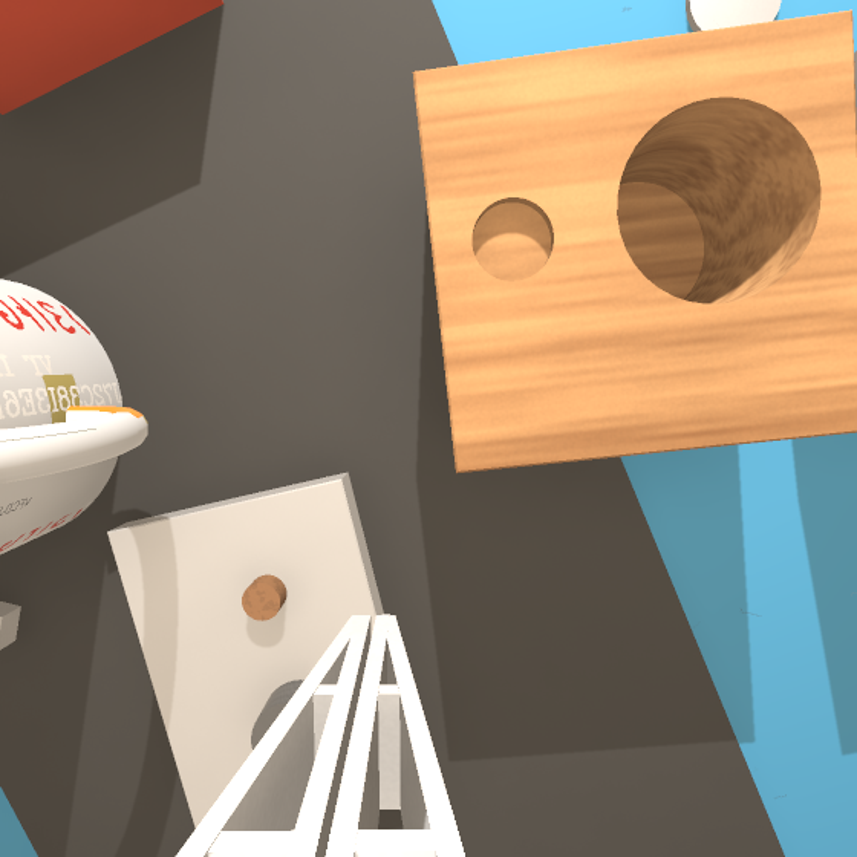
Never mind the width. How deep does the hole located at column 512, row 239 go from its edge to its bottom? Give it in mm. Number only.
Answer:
4
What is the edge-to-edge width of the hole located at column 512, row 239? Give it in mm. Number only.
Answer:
17
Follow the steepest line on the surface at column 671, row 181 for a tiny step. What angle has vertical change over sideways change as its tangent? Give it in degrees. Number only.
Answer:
89
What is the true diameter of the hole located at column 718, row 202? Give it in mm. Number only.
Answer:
40
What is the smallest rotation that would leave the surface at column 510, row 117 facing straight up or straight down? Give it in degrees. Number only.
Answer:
0
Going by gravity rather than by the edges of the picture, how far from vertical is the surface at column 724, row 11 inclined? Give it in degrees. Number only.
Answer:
90
